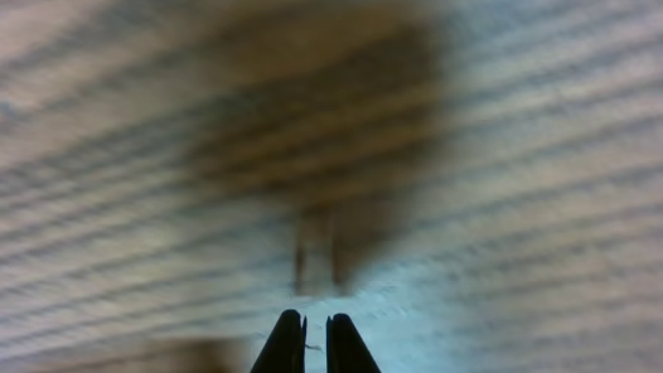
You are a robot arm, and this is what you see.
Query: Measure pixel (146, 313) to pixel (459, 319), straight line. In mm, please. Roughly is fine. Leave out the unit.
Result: 84
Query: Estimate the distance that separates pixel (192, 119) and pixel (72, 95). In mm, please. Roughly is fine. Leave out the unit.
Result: 28
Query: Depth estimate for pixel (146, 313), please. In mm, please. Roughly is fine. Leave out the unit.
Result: 111
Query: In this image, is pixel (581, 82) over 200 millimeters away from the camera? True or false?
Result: False.
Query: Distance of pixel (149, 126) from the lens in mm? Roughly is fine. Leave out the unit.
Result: 93
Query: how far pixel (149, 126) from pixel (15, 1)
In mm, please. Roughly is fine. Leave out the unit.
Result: 37
